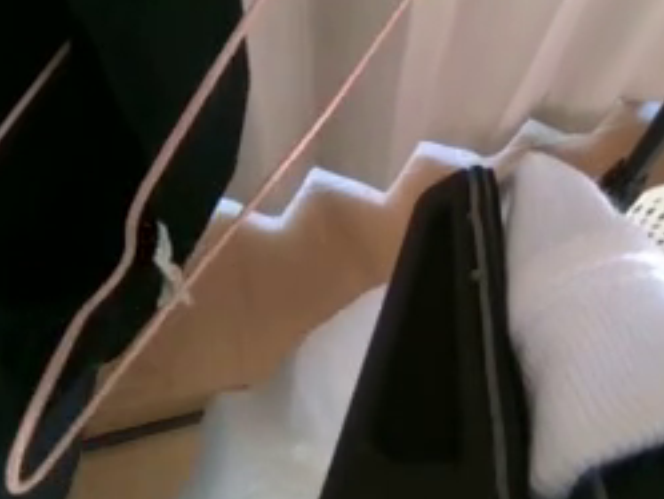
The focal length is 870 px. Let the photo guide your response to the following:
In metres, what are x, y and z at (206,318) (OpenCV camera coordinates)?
(-0.193, 0.108, 1.420)

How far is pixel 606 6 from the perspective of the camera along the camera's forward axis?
1.18m

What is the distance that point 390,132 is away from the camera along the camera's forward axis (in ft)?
4.28

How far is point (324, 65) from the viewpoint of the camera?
1185 millimetres

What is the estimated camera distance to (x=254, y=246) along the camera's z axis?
1477 millimetres

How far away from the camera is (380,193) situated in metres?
1.52

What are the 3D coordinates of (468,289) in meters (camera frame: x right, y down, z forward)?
(0.015, 0.004, 0.096)

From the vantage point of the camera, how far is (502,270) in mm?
101

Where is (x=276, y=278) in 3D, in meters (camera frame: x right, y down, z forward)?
(-0.087, 0.046, 1.453)

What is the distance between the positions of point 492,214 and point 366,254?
4.481ft

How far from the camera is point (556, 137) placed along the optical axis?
5.008 ft

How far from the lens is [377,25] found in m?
1.08

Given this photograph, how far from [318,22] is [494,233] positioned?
3.429 feet

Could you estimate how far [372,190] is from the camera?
59.05 inches
